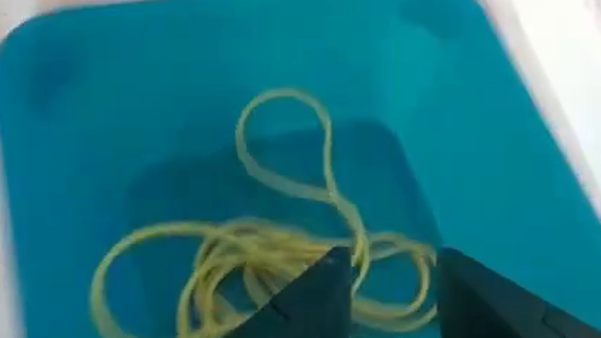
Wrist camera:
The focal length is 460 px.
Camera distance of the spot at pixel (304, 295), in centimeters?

The spot at pixel (304, 295) sits about 7.8cm away.

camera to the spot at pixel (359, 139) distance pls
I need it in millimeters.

About 182mm from the camera.

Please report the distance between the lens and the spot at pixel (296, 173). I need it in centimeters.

17.5cm from the camera.

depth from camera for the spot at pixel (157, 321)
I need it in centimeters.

It's roughly 14.8cm from the lens.

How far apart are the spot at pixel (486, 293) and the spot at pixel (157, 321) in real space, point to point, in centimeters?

Straight line: 10.7cm.

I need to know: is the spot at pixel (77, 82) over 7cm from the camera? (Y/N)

Y

